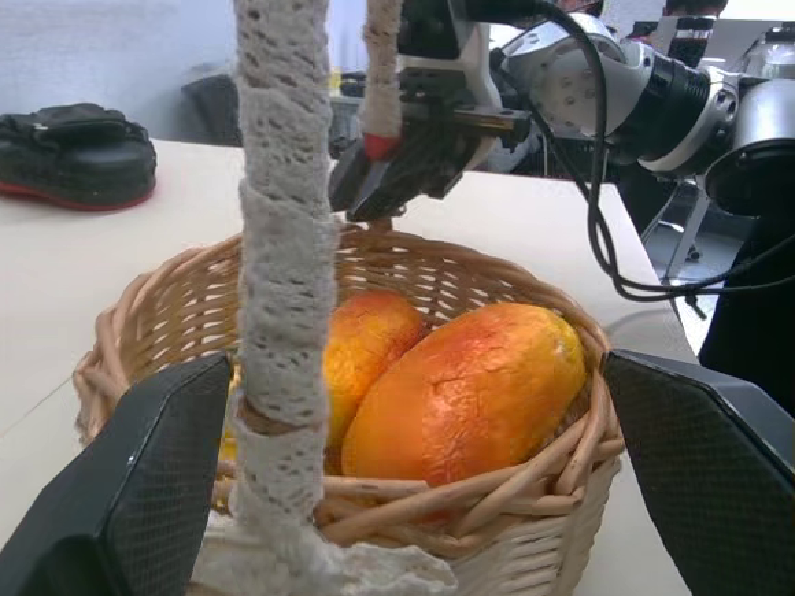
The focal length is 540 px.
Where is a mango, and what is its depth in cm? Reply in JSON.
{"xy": [473, 400], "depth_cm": 16.5}
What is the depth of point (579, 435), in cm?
14.7
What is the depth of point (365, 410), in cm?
18.9
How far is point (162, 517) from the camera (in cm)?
6.7
